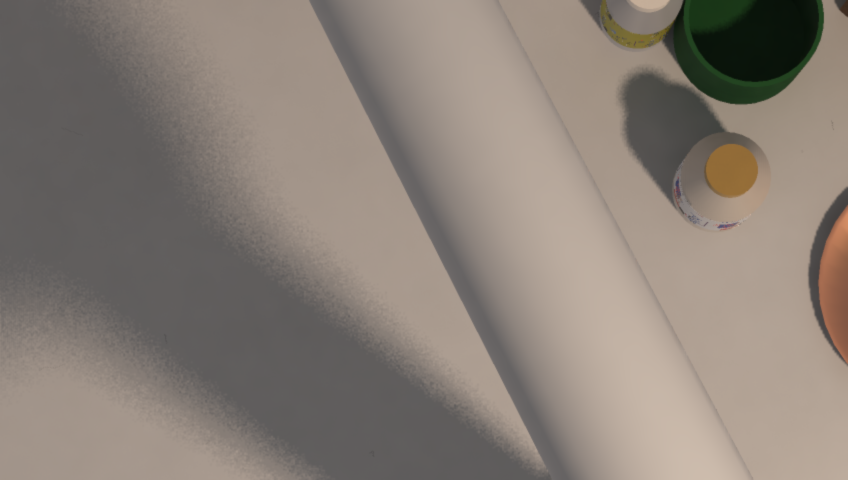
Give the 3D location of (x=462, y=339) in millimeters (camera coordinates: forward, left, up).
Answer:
(2112, -23, -60)

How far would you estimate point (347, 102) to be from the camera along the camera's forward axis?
212.5 centimetres

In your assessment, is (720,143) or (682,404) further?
(720,143)

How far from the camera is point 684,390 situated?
148.3cm

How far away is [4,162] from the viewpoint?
6.958ft

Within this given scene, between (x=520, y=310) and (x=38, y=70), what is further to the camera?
(x=38, y=70)

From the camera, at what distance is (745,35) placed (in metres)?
2.125

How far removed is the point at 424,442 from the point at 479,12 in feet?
1.958

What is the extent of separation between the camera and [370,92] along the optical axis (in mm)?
1558

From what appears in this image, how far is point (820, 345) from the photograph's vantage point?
6.931ft

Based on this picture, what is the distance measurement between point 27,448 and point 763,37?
51.2 centimetres

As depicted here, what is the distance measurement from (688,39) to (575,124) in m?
0.111

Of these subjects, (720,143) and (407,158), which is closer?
(407,158)

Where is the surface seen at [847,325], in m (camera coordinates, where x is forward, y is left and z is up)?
(2.101, -0.255, -0.052)

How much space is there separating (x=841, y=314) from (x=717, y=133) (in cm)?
14.6

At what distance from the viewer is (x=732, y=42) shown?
212.4 cm

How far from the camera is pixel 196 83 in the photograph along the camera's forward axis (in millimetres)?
2125
